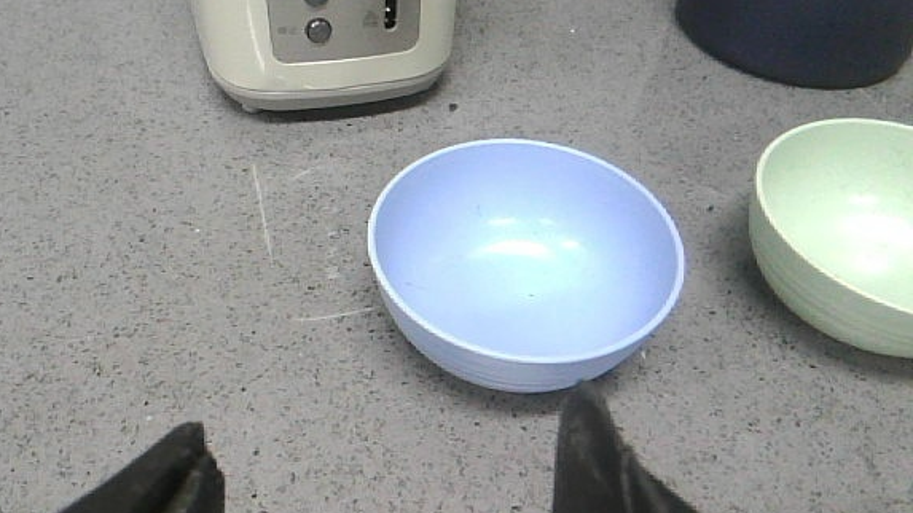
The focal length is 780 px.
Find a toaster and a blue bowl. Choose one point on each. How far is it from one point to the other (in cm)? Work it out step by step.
Toaster: at (295, 34), depth ~ 42.2 cm
Blue bowl: at (528, 260), depth ~ 38.7 cm
Offset in the image plane ~ 17.1 cm
Depth offset = 42.2 - 38.7 = 3.5 cm
Distance = sqrt(offset in the image plane**2 + depth offset**2) = sqrt(17.1**2 + 3.5**2) = 17.5 cm
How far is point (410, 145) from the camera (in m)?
0.461
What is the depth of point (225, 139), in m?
0.459
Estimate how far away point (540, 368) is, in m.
0.295
